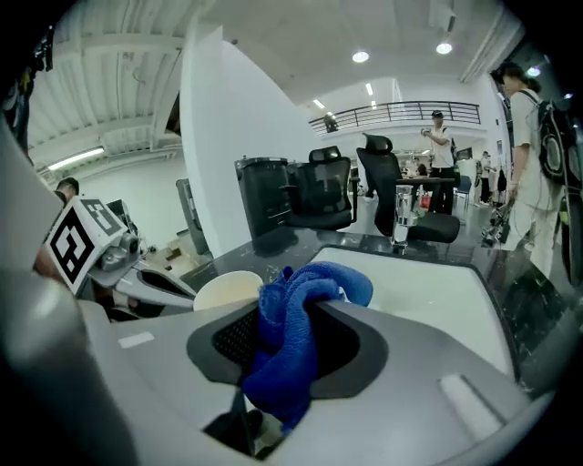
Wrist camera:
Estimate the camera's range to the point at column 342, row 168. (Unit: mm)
Depth: 1283mm.
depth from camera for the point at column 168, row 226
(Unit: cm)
About 291cm.
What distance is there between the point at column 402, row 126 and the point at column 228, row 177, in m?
My estimate is 6.07m.
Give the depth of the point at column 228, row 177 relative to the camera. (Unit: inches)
About 30in.
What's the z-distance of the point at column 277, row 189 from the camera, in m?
Depth: 1.30m.
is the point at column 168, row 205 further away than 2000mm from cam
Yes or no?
yes
